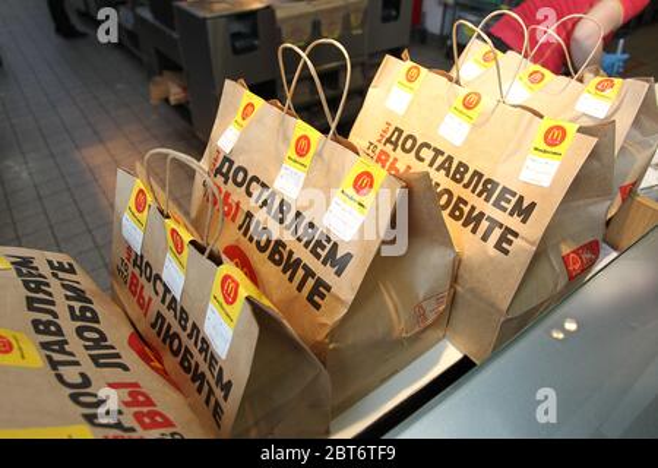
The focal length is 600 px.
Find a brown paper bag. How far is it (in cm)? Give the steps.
Position in the image: (329, 239)
Edges: (224, 87), (414, 356)
Size in the image = √((414 - 224)² + (356 - 87)²) = 329 px
Real size ≈ 43.8 cm
Distance = focal length · real size / size in the image = 600 · 43.8 / 329 = 79.9 cm
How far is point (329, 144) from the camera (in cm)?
81.1
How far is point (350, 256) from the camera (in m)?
0.76
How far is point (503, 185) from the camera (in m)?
0.85
